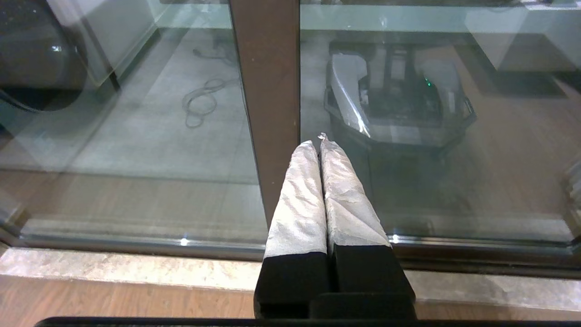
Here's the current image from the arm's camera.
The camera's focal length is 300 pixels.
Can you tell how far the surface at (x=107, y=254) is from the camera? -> 86.0 cm
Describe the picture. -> A gripper with silvery-wrapped, black-based fingers points at dark-framed glass panels above a pale sill and a wood-look floor, with a cable on the floor behind the left pane.
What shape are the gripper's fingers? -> Long and tapered to a point.
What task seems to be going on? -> The gripper seems to be approaching the glass door or window, perhaps to slide it, but the exact task isn't clear.
